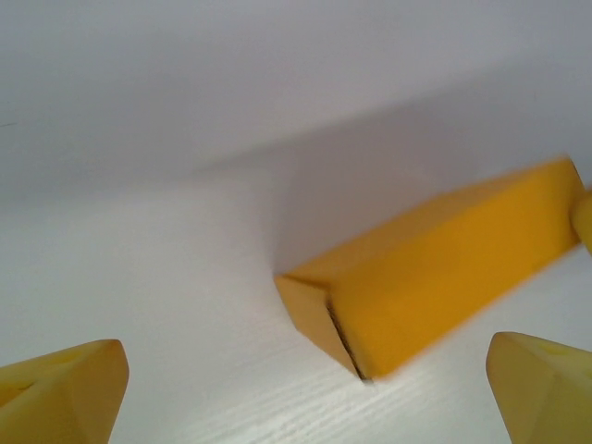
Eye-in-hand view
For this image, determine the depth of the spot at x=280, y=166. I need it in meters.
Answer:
Roughly 0.250 meters
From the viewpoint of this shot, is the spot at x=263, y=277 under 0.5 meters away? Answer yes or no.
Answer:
Yes
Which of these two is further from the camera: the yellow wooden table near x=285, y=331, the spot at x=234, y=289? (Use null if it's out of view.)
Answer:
null
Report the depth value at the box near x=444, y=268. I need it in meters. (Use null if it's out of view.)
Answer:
Roughly 0.152 meters
